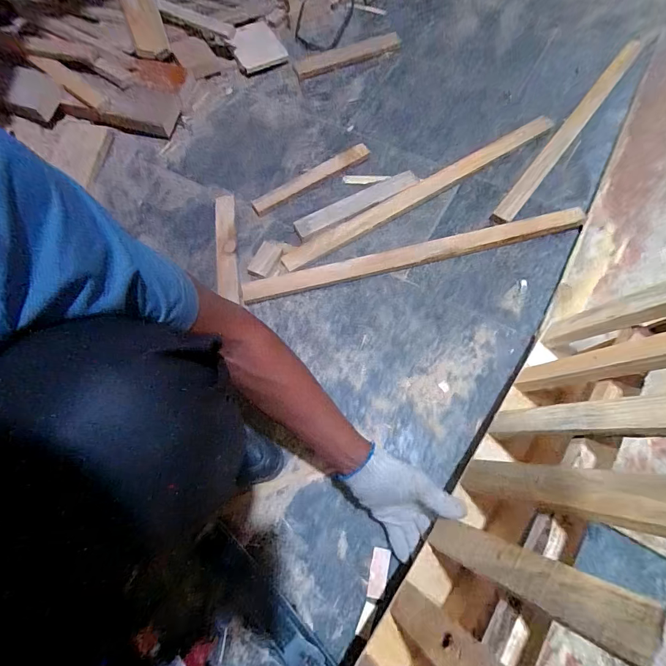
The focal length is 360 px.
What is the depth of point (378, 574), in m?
0.51
